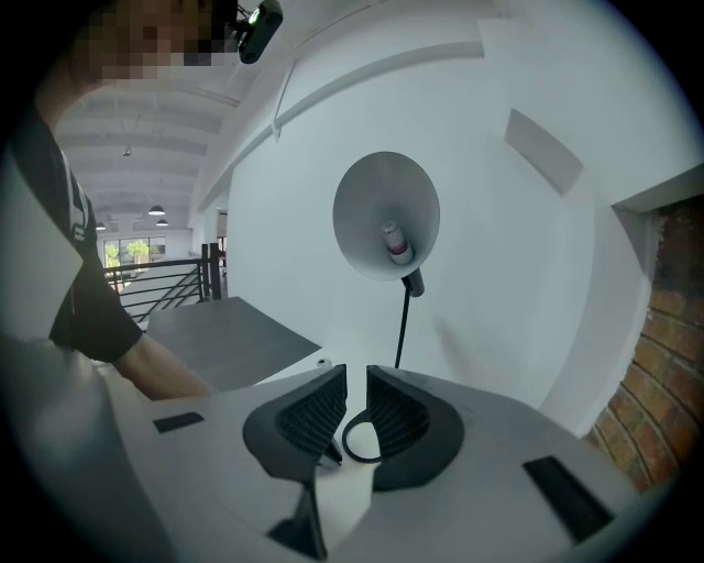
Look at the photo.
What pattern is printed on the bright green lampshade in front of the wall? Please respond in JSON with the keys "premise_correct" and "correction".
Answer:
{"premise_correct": false, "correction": "The lampshade is not bright green; it is white or pale grey, and no printed pattern is visible on it."}
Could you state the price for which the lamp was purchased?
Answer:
The purchase price of the lamp cannot be determined from this photograph.
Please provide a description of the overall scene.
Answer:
The photograph is a wide, fisheye view of a bright interior with white walls, in which a pair of dark, ridged gripper jaws extends from the bottom edge towards a cone-shaped lamp. A person in a dark short-sleeved top stands at the left, with a dark railing, hanging lamps and windows visible in the background. A section of exposed brick appears at the right.
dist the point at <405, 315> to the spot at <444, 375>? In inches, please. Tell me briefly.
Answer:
Approximately 12.3 in.
